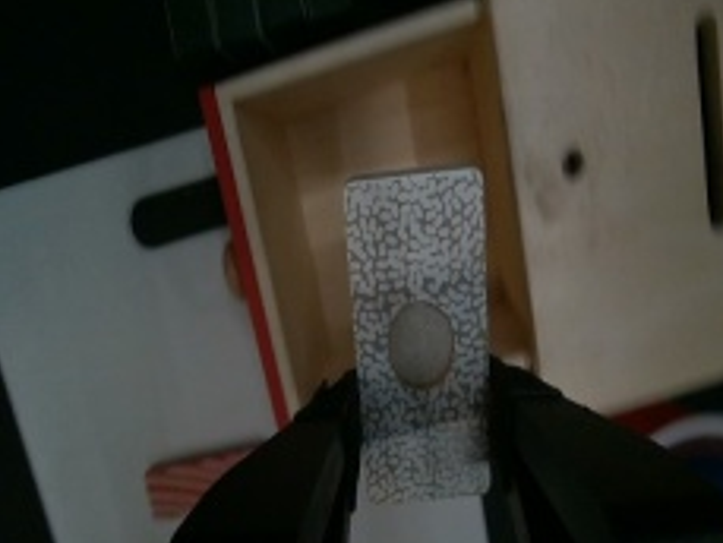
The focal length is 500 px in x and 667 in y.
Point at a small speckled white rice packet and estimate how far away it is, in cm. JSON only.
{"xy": [415, 339], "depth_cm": 13.2}
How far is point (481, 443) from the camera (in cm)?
13.7
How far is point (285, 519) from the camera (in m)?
0.08
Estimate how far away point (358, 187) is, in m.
0.12
